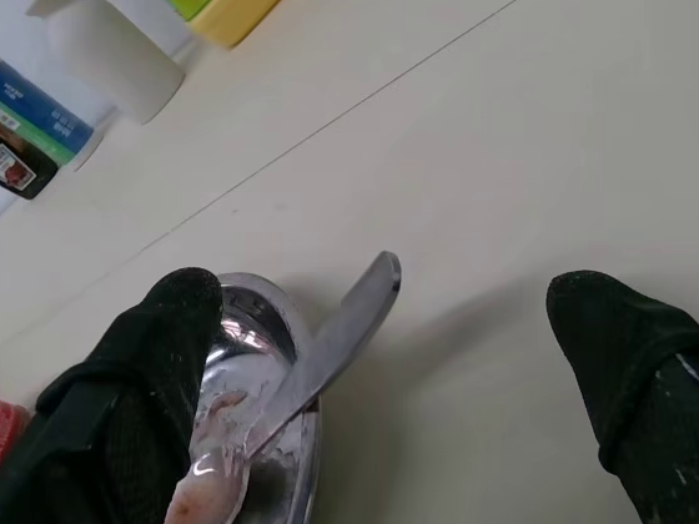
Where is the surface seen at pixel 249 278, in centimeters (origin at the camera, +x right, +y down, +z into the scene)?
(-3.5, 0.6, 16.7)

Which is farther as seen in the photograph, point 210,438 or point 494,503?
point 210,438

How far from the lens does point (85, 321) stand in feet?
1.04

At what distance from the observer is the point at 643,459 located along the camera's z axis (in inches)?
2.84

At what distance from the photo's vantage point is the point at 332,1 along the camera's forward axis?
1.160 feet

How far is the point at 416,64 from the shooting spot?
0.23 metres

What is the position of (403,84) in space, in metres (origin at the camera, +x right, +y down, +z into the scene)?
(0.025, -0.083, 0.228)

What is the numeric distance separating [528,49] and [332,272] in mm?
113

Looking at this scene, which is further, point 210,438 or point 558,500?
point 210,438

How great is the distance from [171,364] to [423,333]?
8.2cm

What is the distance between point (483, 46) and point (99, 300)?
0.28 m

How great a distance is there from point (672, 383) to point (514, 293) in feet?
0.21

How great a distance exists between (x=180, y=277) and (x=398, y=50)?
0.20m

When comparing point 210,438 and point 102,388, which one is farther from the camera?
point 210,438

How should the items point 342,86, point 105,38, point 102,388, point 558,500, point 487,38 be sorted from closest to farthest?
point 102,388
point 558,500
point 487,38
point 342,86
point 105,38

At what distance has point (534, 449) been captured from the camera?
105 millimetres

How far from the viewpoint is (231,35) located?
43.6 cm

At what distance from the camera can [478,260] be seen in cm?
14.3

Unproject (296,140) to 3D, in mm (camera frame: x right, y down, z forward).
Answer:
(-29, -67, 267)

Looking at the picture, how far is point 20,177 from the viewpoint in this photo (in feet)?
2.20

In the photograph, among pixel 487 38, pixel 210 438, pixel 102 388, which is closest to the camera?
pixel 102 388

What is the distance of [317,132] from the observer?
25.8 centimetres

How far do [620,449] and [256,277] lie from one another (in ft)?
0.39
